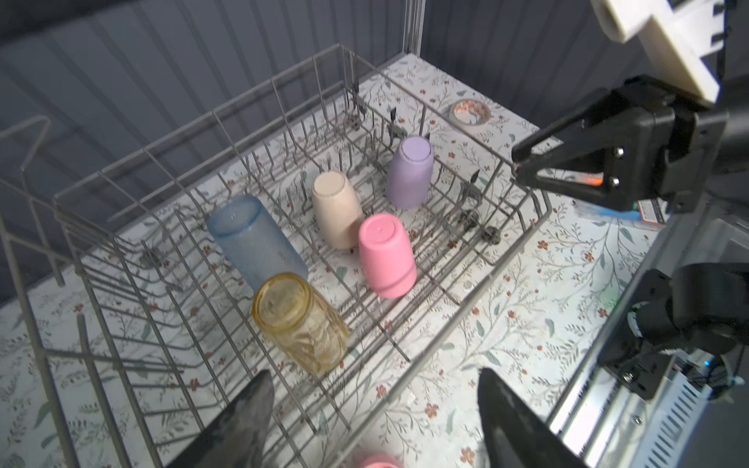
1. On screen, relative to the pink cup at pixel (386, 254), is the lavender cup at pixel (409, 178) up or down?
Up.
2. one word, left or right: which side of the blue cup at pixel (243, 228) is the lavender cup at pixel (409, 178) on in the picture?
Right.
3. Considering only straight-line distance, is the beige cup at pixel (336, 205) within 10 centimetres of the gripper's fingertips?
Nope.
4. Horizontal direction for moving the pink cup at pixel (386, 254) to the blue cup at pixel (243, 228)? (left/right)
Left.
